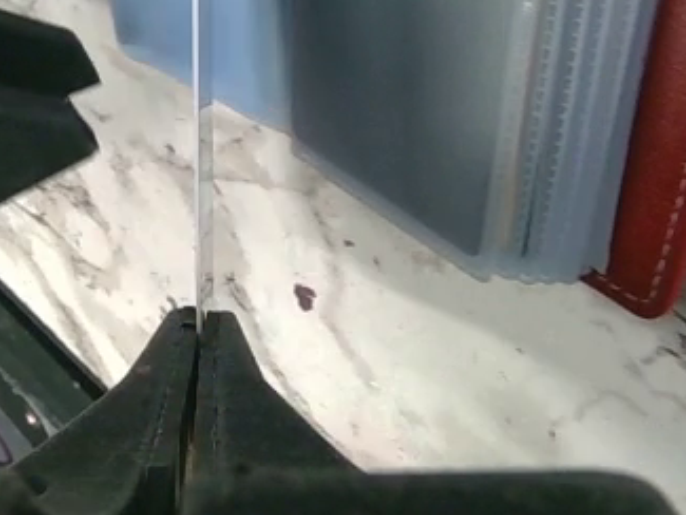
Q: With point column 319, row 20 as zero, what's the depth of point column 239, row 300? Answer in centimeters. Reply in plain English.
A: Close to 9.8 centimeters.
Q: distance from camera to point column 112, row 273? Answer in centimeters. Reply in plain English.
A: Depth: 31.4 centimeters.
Q: please estimate depth for point column 180, row 317
Answer in centimeters. Reply in plain English.
A: Close to 13.8 centimeters.
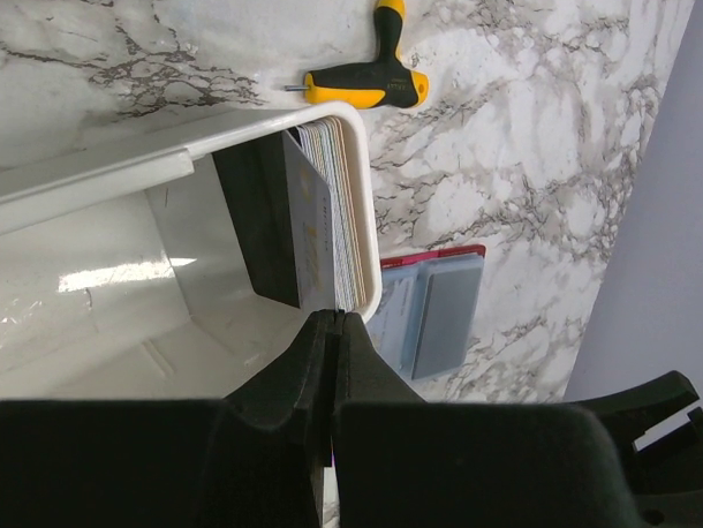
Q: With point column 289, row 360 as zero, what's the depth of point column 680, row 323? Answer in centimeters. Reply in plain English.
A: Close to 46.7 centimeters.
Q: distance from camera to point column 288, row 316? Answer in centimeters. Reply in plain English.
A: Depth: 20.7 centimeters.
Q: please estimate depth for point column 54, row 95
Answer in centimeters. Reply in plain English.
A: Close to 15.5 centimeters.
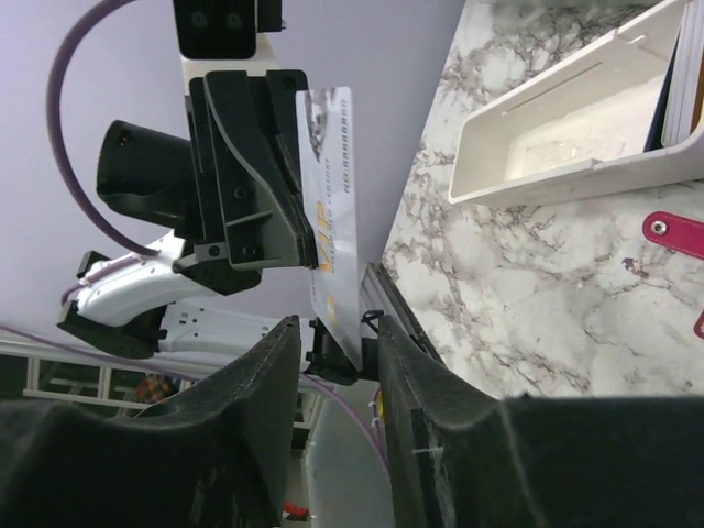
Q: With point column 432, row 242 as zero, what's the depth of point column 415, row 179? Answer in centimeters. Reply in plain English.
A: Close to 11.5 centimeters.
Q: distance from camera to point column 386, row 130? Answer in centimeters. Reply in plain English.
A: Depth: 80.8 centimeters.
Q: please estimate depth for point column 418, row 179
Answer in centimeters. Reply in plain English.
A: Close to 74.4 centimeters.
